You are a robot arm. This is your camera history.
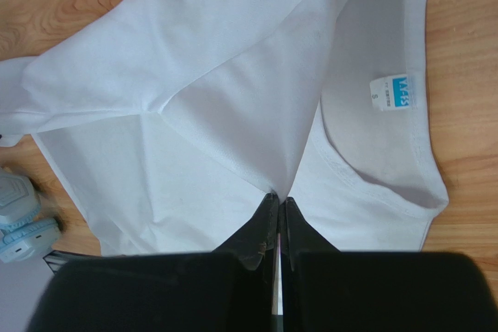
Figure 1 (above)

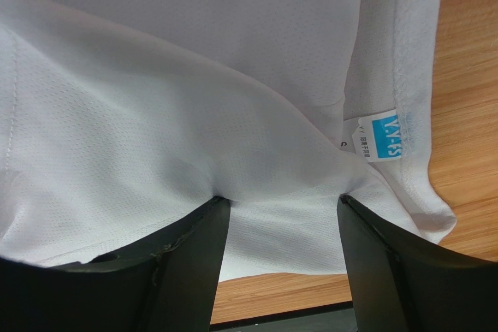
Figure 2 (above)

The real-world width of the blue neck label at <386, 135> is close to 0.020 meters.
